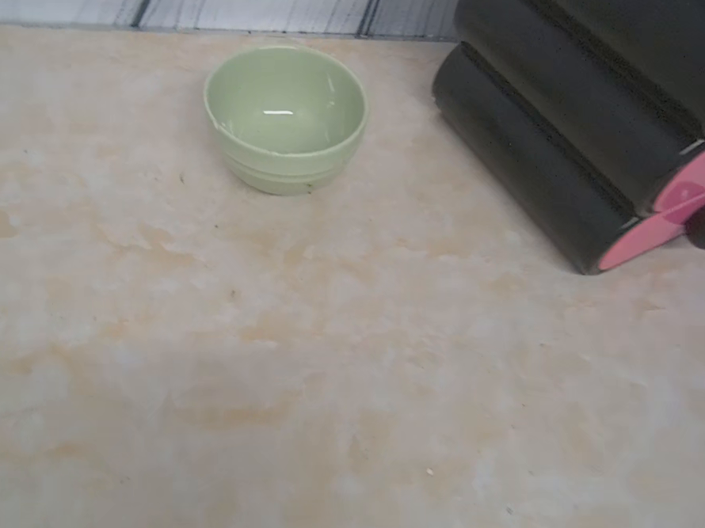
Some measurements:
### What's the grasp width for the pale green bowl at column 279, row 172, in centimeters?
roughly 10.8 cm

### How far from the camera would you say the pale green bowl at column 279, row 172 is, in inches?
That's 13.9 in.

